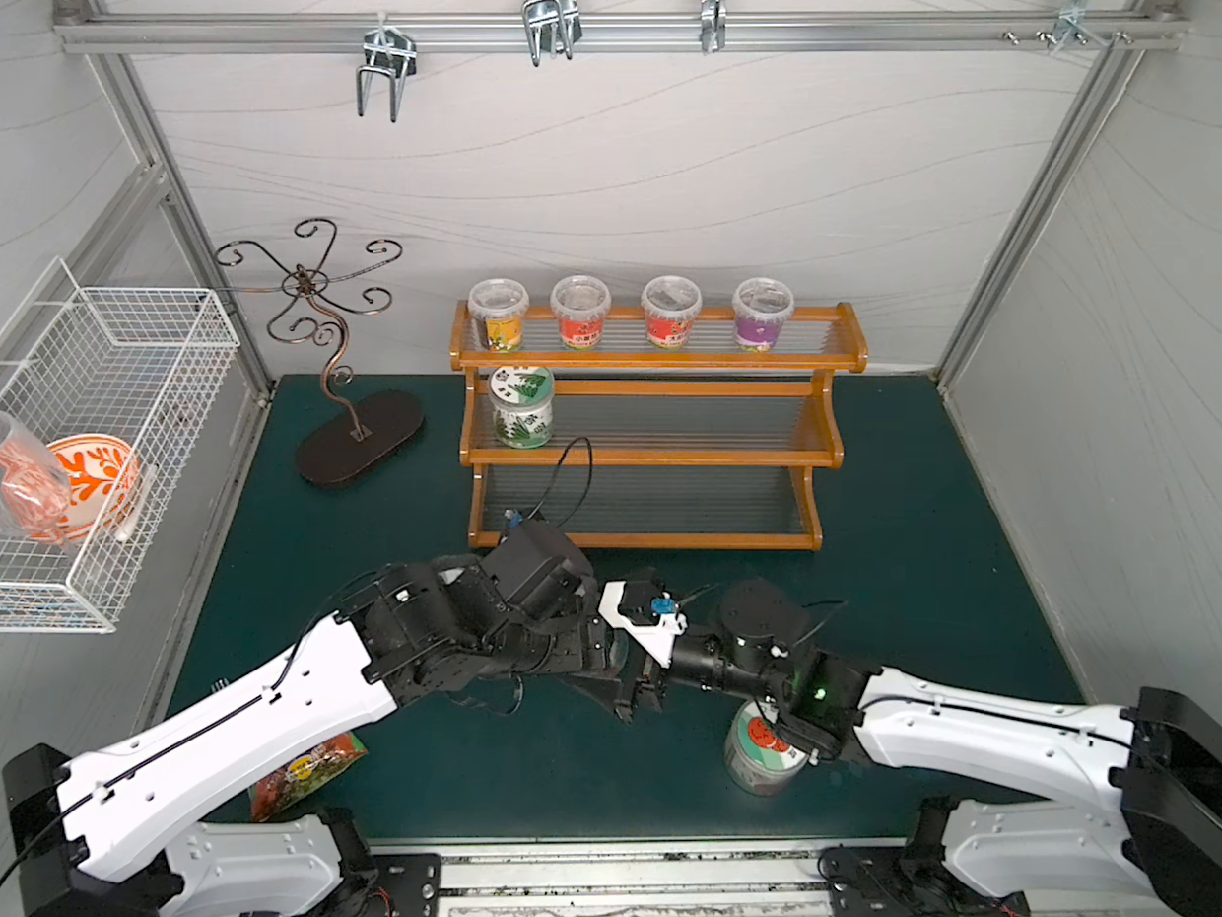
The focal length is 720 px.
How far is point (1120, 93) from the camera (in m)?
0.884
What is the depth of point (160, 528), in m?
0.680
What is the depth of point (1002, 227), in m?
1.068
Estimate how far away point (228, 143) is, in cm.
96.2
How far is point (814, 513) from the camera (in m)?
1.025
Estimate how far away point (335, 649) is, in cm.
45.6
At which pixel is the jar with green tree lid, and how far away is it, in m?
(522, 394), 0.894 m
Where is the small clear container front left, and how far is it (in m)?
(671, 304), 0.839 m
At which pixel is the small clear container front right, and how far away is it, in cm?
(762, 304), 84.2 cm
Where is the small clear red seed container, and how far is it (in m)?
(580, 304), 0.837 m
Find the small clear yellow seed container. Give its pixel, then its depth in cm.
(499, 305), 82.8 cm
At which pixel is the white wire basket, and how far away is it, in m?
(62, 457), 0.675 m
